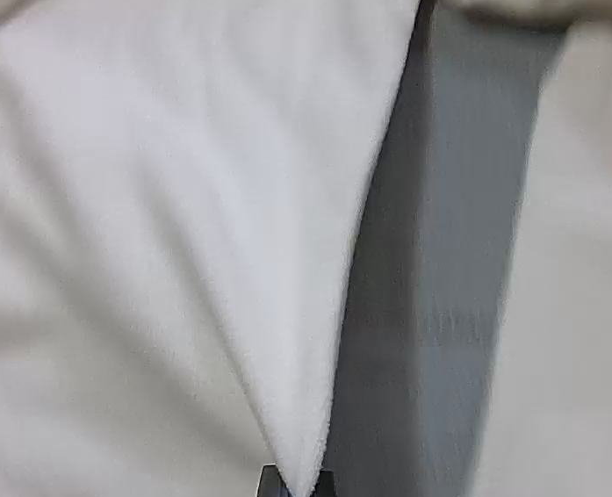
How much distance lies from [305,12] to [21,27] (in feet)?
0.65

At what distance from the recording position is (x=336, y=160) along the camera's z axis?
9.61 inches

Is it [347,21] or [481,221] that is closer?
[481,221]

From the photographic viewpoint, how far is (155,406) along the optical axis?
218mm

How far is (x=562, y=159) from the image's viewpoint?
0.22m

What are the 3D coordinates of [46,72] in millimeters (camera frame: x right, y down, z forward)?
(-140, -99, 332)

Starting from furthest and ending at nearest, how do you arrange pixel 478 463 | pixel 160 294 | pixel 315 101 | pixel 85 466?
pixel 315 101 → pixel 160 294 → pixel 85 466 → pixel 478 463

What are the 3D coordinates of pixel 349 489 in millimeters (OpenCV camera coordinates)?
(14, 75, 196)

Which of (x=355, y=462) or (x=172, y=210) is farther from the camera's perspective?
(x=172, y=210)

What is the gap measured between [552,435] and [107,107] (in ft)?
0.78

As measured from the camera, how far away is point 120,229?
0.26m

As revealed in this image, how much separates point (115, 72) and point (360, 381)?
0.20 m

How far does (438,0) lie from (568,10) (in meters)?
0.06

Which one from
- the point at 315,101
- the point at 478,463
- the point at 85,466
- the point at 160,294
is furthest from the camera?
the point at 315,101

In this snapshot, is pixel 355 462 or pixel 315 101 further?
pixel 315 101

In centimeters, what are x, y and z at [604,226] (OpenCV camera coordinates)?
(10.1, -1.0, 20.8)

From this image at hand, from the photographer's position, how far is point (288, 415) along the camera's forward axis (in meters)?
0.15

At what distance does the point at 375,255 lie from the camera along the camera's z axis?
23.0cm

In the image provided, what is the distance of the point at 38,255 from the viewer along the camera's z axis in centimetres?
27.5

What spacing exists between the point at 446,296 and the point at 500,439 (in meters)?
0.05

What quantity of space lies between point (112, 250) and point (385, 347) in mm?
115

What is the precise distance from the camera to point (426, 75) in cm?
26.0

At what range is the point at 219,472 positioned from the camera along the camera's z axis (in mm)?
192
